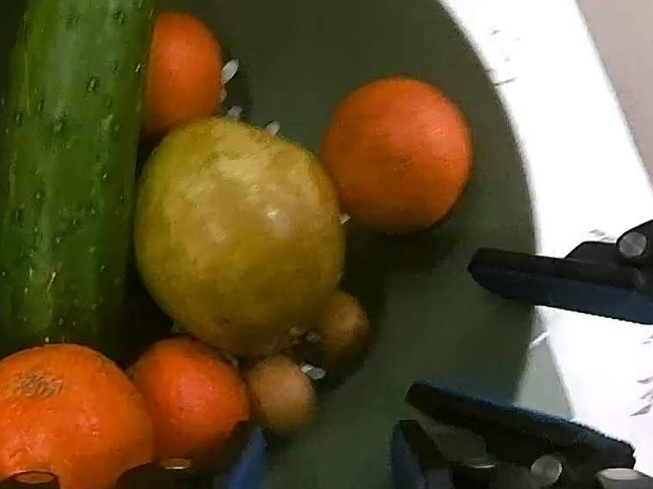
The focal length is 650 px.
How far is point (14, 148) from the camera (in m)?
0.144
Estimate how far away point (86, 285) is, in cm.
15.5
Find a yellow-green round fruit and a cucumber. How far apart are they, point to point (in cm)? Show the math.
Yellow-green round fruit: at (236, 218), depth: about 16.2 cm
Cucumber: at (72, 109), depth: about 14.3 cm
Gap in the image plane: about 4.6 cm
Depth gap = 16.2 - 14.3 = 1.9 cm
Total distance = sqrt(gap in the image plane^2 + depth gap^2) = sqrt(4.6^2 + 1.9^2) = 5.0 cm
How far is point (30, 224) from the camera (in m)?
0.146
